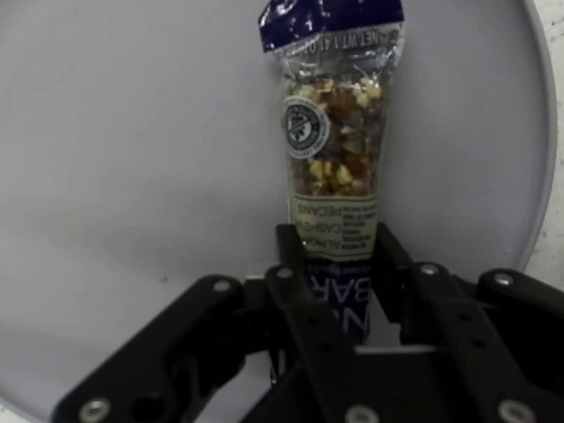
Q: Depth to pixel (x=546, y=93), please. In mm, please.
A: about 182 millimetres
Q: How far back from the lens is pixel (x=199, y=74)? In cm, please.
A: about 16.4 centimetres
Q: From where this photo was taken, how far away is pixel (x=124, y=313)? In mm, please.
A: about 195 millimetres
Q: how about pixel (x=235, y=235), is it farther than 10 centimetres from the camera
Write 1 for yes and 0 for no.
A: 1
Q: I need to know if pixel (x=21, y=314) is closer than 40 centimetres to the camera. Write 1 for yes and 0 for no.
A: 1
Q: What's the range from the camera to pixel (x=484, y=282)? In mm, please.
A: about 126 millimetres
